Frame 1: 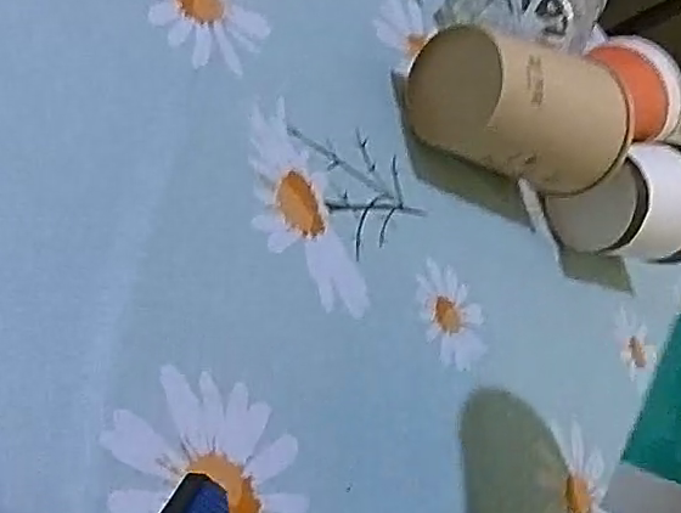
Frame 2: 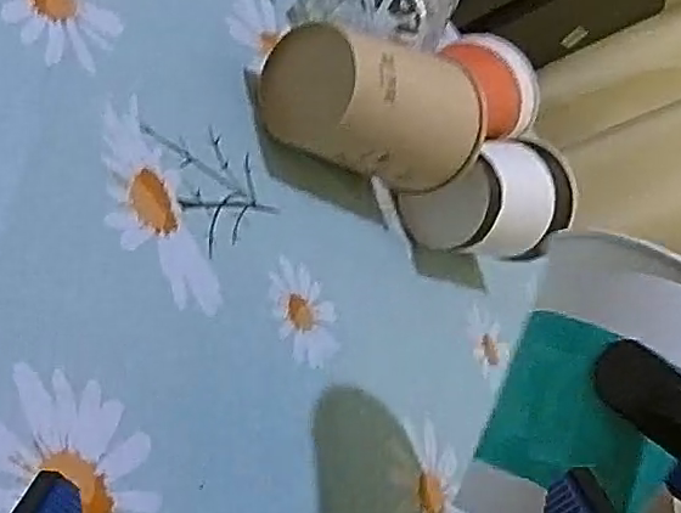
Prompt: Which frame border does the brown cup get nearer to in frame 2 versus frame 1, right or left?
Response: left

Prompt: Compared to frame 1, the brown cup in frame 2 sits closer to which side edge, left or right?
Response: left

